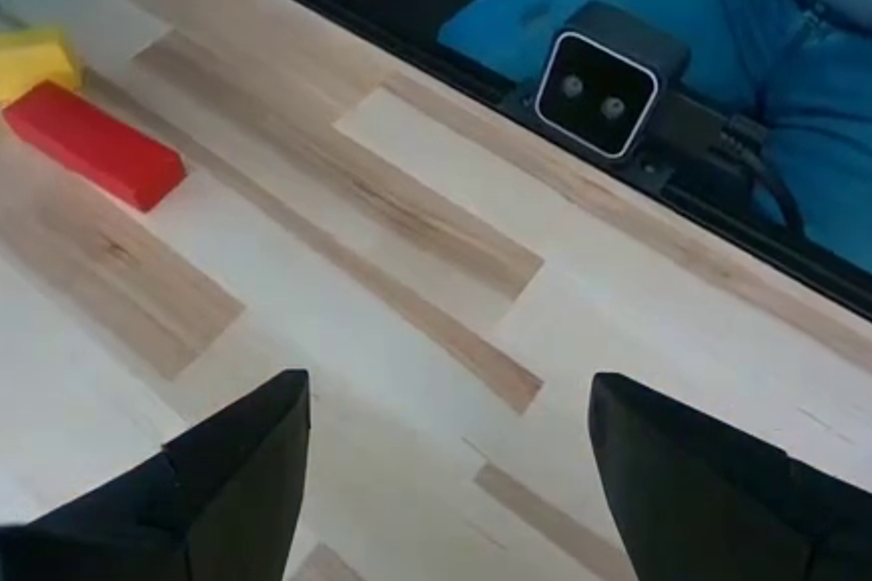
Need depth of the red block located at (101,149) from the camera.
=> approx. 10.1 in
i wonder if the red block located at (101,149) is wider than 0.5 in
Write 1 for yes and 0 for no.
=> 1
